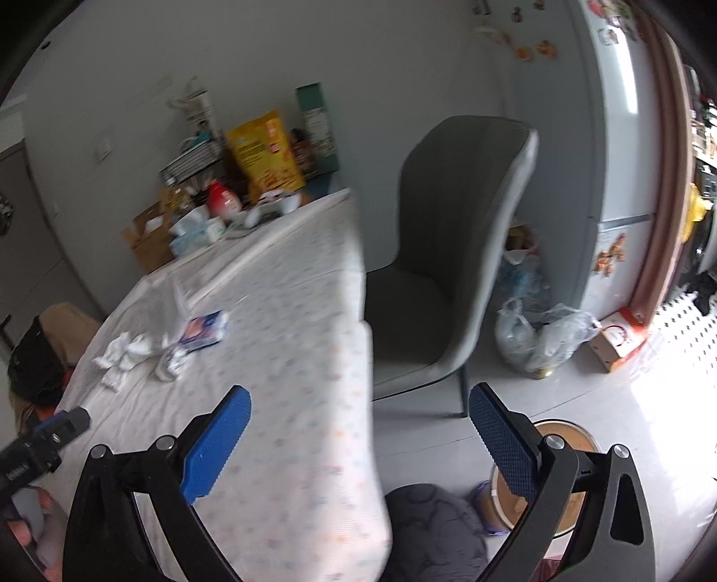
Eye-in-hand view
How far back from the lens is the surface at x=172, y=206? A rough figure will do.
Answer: Relative to the camera, the surface at x=172, y=206 sits at a depth of 64 centimetres.
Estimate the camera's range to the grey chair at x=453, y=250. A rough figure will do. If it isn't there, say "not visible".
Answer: Looking through the camera, the grey chair at x=453, y=250 is about 63 centimetres away.
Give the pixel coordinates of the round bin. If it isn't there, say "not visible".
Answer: x=578, y=434
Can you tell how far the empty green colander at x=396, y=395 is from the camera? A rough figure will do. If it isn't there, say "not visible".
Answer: not visible
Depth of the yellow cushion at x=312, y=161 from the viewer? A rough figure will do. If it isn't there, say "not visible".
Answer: not visible
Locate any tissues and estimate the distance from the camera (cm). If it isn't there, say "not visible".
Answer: x=126, y=354, 30 centimetres
